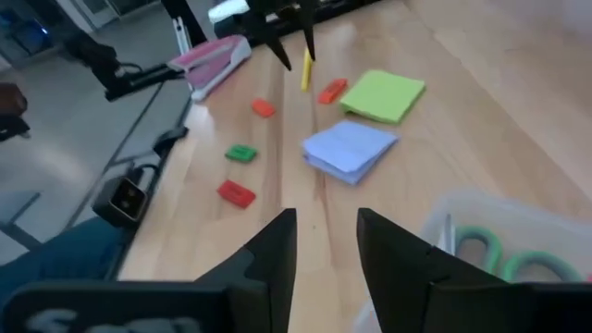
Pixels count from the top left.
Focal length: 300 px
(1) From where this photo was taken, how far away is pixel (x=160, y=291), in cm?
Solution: It's 3.5 cm away.
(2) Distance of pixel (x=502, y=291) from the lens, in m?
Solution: Close to 0.040 m.
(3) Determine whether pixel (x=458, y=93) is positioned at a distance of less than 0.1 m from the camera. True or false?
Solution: false
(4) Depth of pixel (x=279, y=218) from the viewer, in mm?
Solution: It's about 95 mm away.
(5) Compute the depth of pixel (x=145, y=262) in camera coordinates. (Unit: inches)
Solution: The depth is 12.3 in.
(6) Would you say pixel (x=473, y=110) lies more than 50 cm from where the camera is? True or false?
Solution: false
